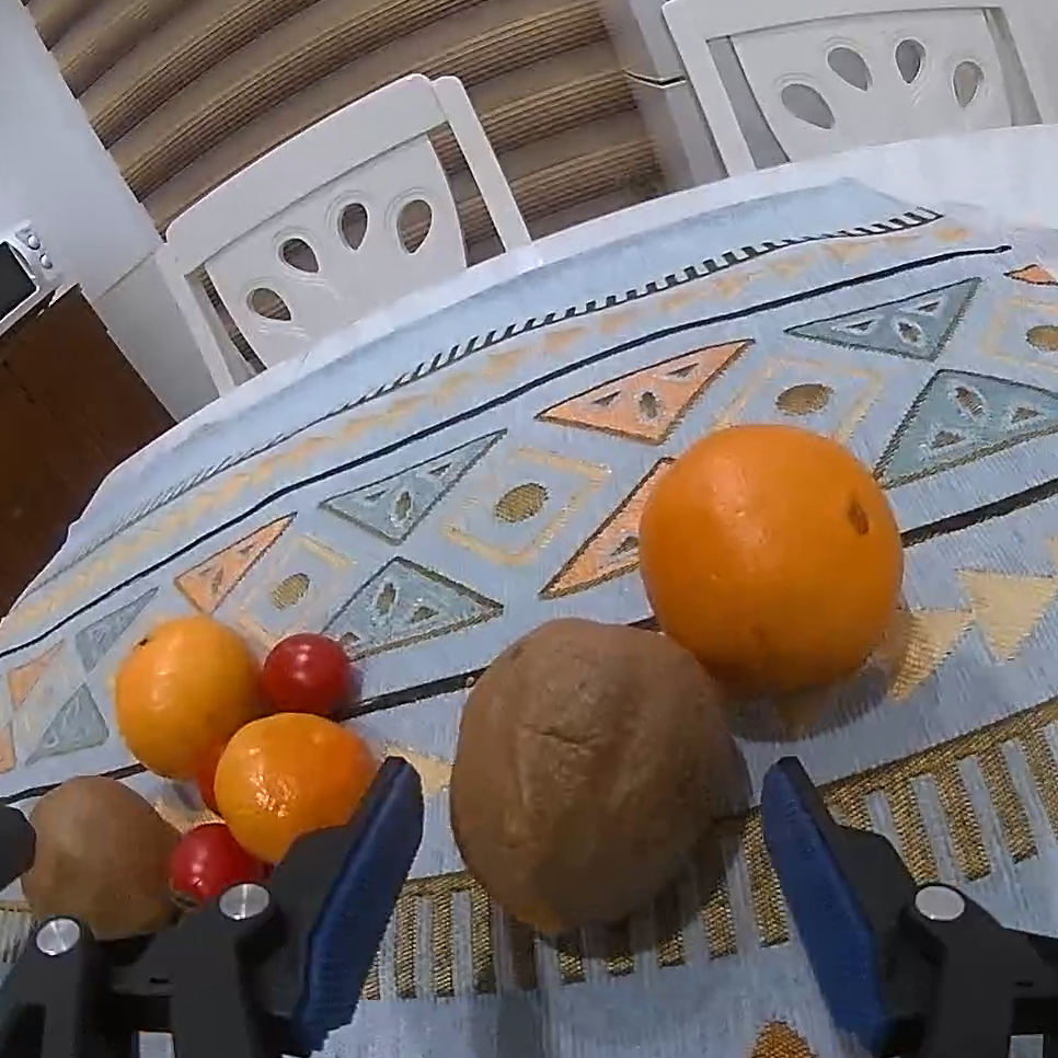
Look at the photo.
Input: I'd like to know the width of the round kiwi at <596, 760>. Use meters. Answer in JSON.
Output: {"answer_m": 0.051}
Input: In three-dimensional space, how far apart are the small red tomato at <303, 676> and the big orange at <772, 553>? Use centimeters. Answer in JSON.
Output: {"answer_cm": 13.9}
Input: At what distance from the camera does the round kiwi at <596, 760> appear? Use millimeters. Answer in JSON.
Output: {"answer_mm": 112}
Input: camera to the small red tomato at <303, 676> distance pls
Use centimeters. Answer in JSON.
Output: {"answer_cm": 18.9}
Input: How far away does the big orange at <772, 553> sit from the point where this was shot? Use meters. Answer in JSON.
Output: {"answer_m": 0.124}
